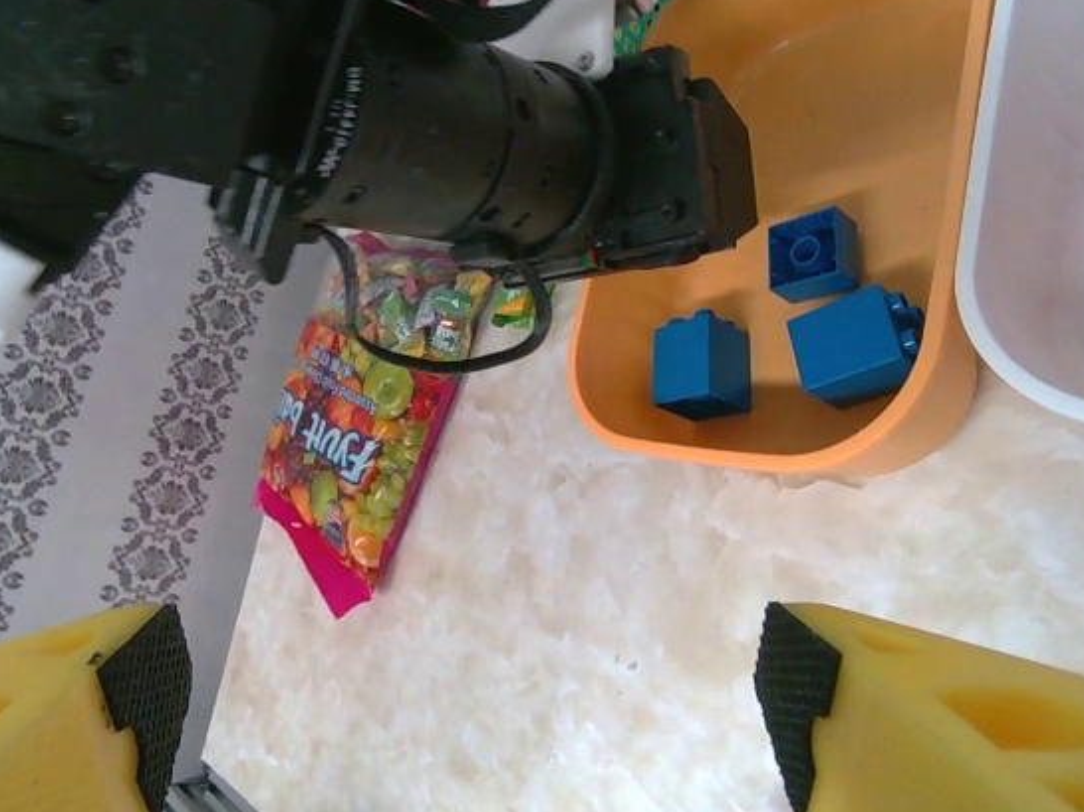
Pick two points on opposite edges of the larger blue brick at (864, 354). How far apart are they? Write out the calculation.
Actual size ≈ 3.8 cm
Edge pixels: (845, 297), (877, 393)
Size in the image = √((877 − 845)² + (393 − 297)²) = 101 px
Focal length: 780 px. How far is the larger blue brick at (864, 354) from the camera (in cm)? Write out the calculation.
Depth = focal length × actual size / size in the image = 780 × 3.8 / 101 = 29.3 cm
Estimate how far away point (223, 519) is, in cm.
74.4
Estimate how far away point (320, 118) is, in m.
0.17
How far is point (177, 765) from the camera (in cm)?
70.2
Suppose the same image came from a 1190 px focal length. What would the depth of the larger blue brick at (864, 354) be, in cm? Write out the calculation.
Depth = focal length × actual size / size in the image = 1190 × 3.8 / 101 = 44.8 cm
